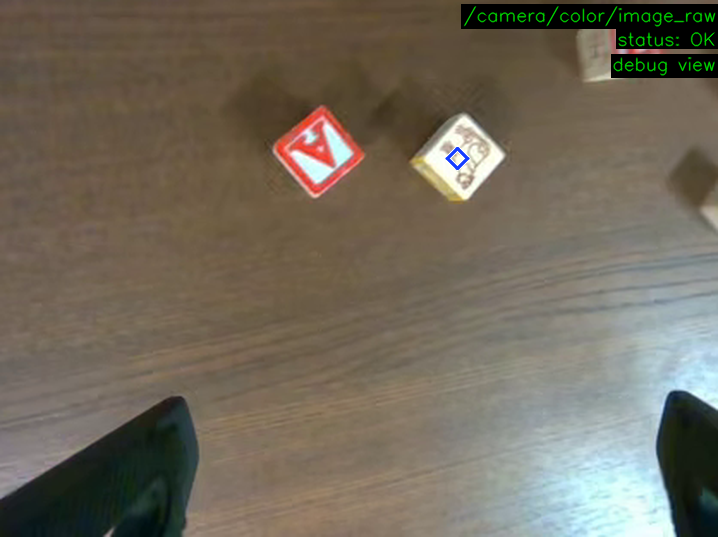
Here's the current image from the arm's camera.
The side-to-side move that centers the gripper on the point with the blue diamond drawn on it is 1.3 cm to the right.
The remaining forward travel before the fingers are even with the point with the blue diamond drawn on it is 18.4 cm.
